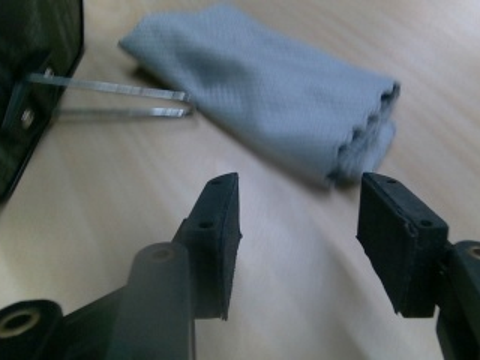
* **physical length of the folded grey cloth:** 152 mm
